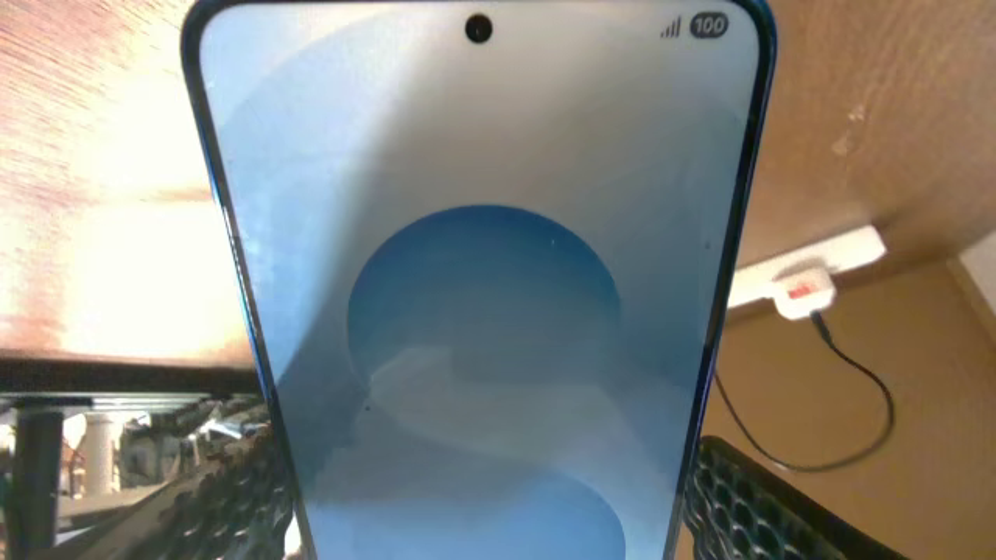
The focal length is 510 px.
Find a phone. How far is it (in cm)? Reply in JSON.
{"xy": [483, 154], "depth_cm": 7.0}
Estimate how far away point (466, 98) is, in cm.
6.7
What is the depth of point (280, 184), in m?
0.07
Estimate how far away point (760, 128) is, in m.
0.07
